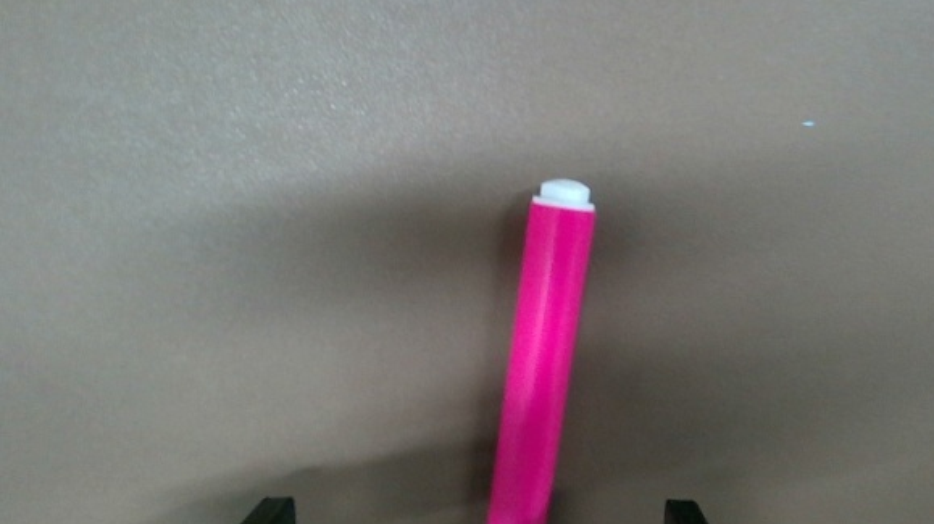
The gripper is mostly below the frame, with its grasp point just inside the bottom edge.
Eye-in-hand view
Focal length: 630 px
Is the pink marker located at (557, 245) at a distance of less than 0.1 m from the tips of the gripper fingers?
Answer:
Yep.
